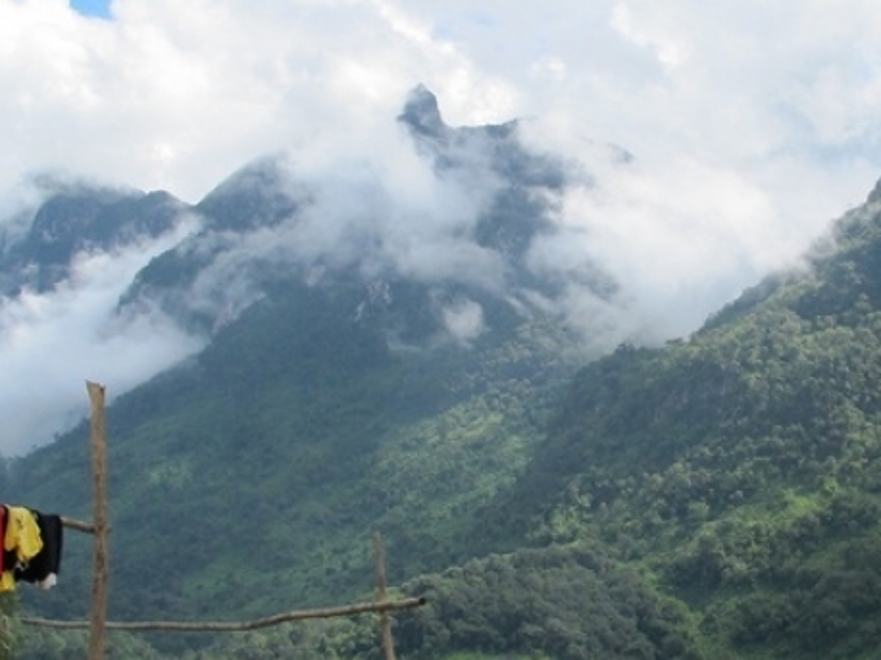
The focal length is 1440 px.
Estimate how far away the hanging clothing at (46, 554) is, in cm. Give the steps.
Endpoints: (55, 514), (36, 586)
True size ≈ 33.9 cm
Size in pixels = √((55 - 36)² + (586 - 514)²) = 74 px
Distance from the camera = focal length · true size / size in pixels = 1440 · 33.9 / 74 = 659.7 cm
